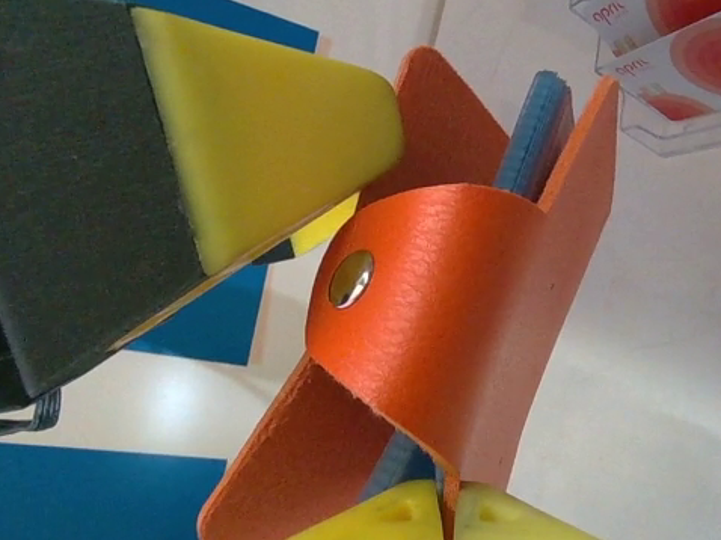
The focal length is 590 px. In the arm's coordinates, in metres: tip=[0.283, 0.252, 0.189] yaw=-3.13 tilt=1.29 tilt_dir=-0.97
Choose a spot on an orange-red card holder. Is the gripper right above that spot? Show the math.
Orange-red card holder: at (444, 349)
Where the gripper would land: right of the image
Gap right in the image ≈ 0.022 m, ignoring height (the point only appears left of the landing spot because of the viewpoint)
Gap up in the image ≈ 0.018 m
Image right, in the arm's axes = (cos(yaw), sin(yaw)) = (cos(-3.13), sin(-3.13)) = (-1.000, -0.012)
Image up, in the arm's axes = (-sin(yaw), cos(yaw)) = (0.012, -1.000)
Move = gap right × image right + gap up × image up = 0.022 × (-1.000, -0.012) + 0.018 × (0.012, -1.000) = (-0.022, -0.018) m
New position = tip + move = (0.283, 0.252) + (-0.022, -0.018) = (0.261, 0.234) m
Distance to move = √((-0.022)² + (-0.018)²) = 0.028 m
Lined up (within 0.02 m)? 0.028 ≥ 0.02, so no
